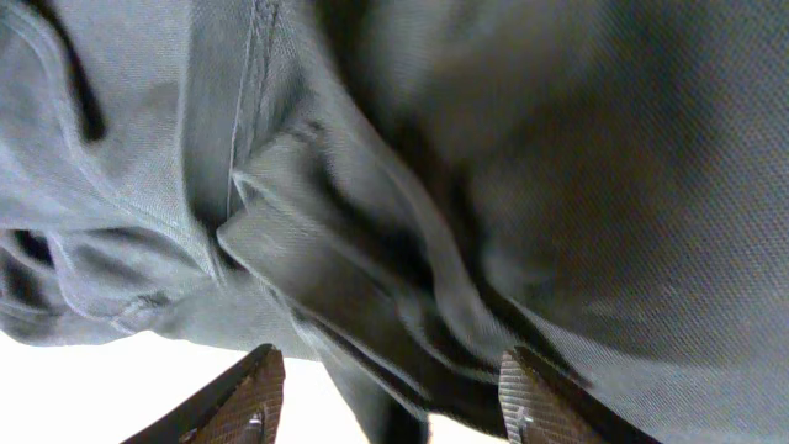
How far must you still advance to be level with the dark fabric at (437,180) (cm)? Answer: 4
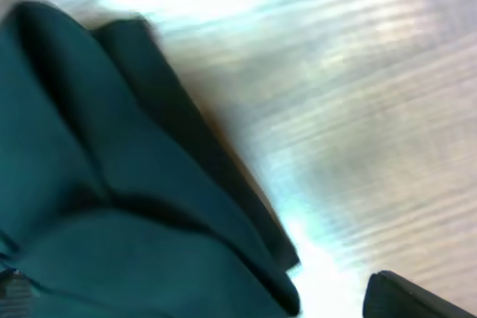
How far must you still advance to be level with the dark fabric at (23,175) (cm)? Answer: 11
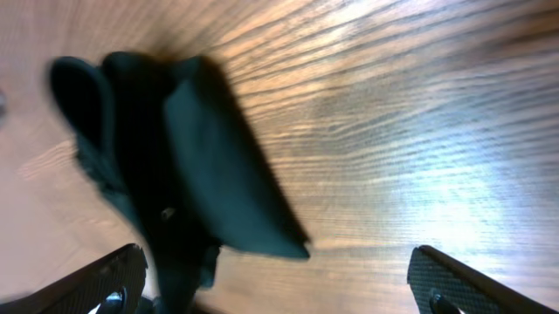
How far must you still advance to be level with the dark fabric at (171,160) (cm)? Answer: 13
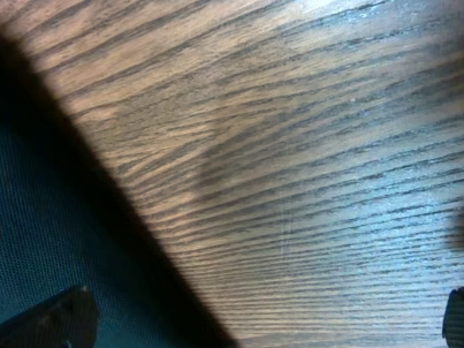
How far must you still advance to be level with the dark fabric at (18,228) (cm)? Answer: 4
